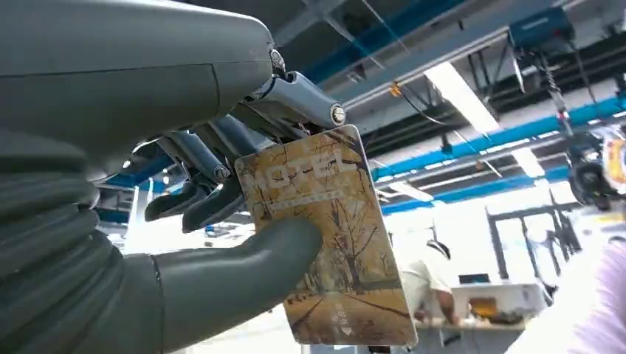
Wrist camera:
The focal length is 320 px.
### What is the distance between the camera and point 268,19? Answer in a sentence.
From where the picture was taken, point 268,19 is about 230 cm away.

